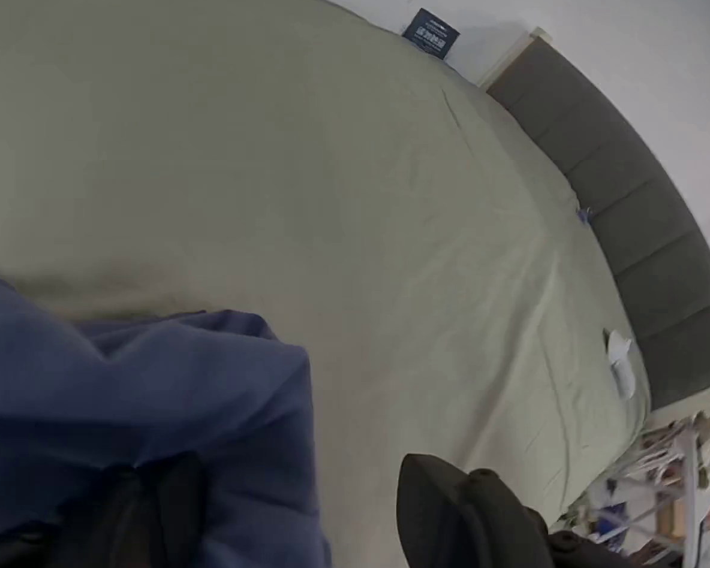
The spot at pixel [462, 307] sits 30 centimetres from the camera.
From where the picture was taken, the spot at pixel [420, 104] is about 51 centimetres away.
The spot at pixel [334, 516] appears at a camera distance of 15 centimetres.
